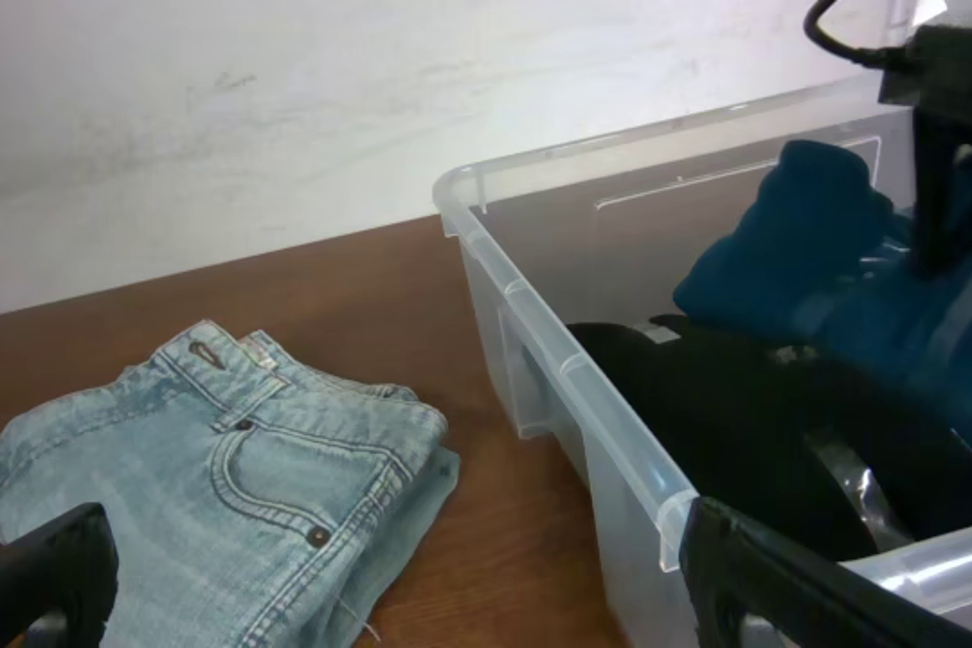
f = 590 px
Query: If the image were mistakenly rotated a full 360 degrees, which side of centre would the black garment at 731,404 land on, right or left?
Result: right
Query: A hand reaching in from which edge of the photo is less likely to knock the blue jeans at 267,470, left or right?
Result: right
